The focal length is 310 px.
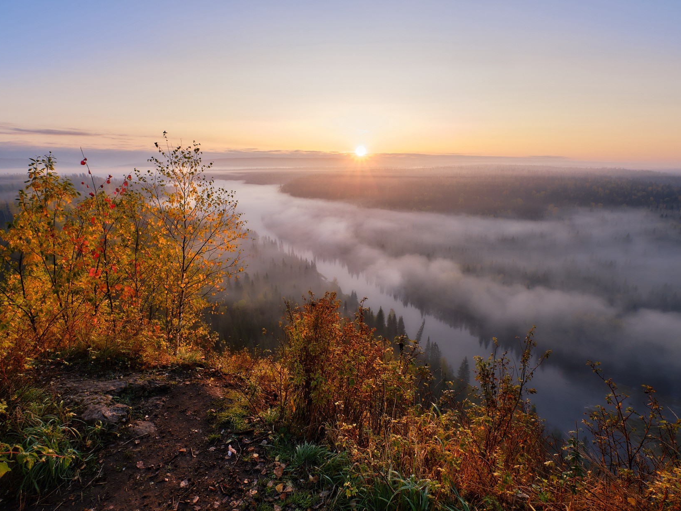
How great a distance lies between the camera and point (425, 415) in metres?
6.54

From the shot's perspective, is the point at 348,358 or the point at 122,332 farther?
the point at 122,332

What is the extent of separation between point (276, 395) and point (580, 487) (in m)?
6.02

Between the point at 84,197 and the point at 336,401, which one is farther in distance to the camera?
the point at 84,197

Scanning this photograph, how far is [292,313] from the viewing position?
22.5 feet

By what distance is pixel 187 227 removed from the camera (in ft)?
45.3

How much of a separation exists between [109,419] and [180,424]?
1340 mm

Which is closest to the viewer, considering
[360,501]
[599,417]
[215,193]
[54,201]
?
[360,501]

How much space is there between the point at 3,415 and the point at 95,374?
2686 mm

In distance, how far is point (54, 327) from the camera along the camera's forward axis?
8.56m

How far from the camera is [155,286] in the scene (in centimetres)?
1783

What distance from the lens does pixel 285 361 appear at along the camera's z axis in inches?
283

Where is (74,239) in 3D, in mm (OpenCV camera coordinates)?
(-8637, -503, 9549)

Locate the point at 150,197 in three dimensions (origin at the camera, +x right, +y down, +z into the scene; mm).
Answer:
(-8233, -2513, 12971)

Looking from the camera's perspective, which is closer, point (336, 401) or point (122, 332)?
point (336, 401)

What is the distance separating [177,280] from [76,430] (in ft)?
37.4

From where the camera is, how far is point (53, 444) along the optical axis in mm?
4615

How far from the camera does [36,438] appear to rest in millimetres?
4698

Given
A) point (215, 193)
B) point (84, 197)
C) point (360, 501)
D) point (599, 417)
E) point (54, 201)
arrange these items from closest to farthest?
point (360, 501) → point (599, 417) → point (54, 201) → point (84, 197) → point (215, 193)

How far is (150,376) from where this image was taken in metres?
7.90

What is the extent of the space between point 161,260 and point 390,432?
46.9ft

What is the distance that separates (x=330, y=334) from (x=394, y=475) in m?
2.62

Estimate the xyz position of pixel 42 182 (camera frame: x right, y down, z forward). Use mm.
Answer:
(-8978, -2193, 8773)
